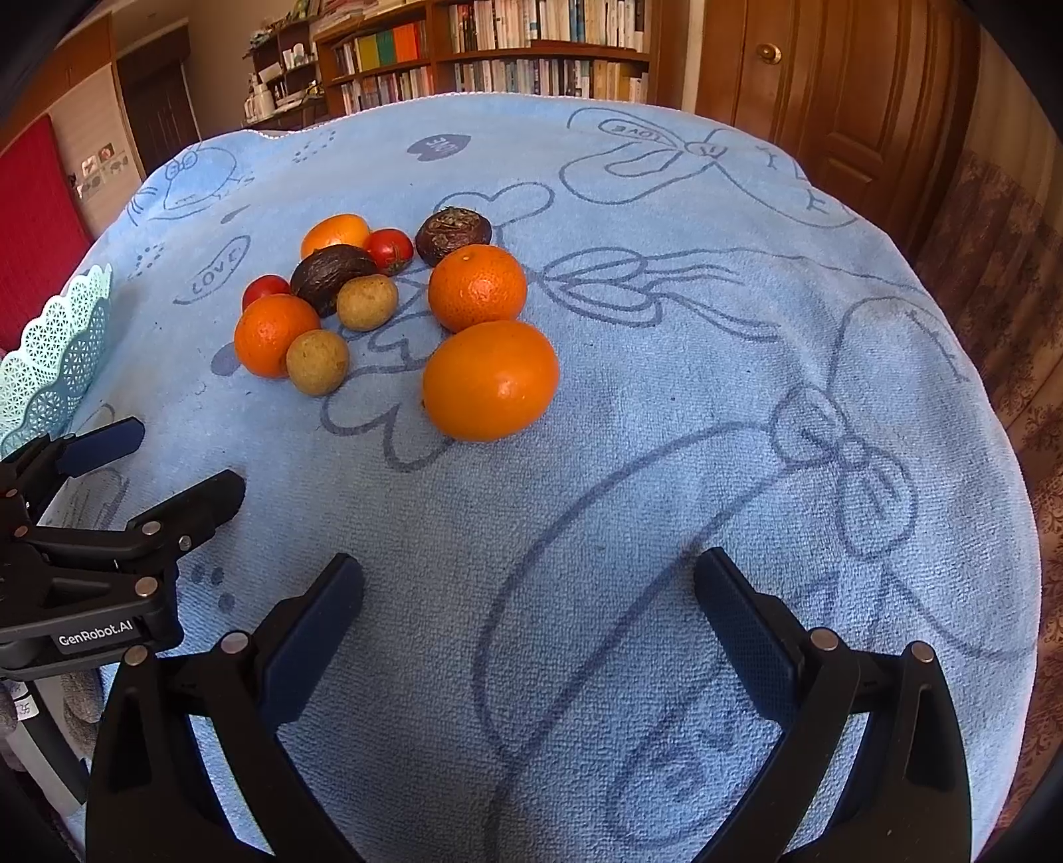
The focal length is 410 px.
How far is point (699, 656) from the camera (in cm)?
9.4
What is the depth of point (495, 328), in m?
0.123
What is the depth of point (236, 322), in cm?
18.7
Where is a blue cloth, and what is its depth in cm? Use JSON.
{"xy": [529, 690], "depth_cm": 9.3}
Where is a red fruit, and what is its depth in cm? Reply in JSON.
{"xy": [389, 247], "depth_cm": 18.4}
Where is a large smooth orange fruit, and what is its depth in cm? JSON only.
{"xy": [492, 379], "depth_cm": 11.6}
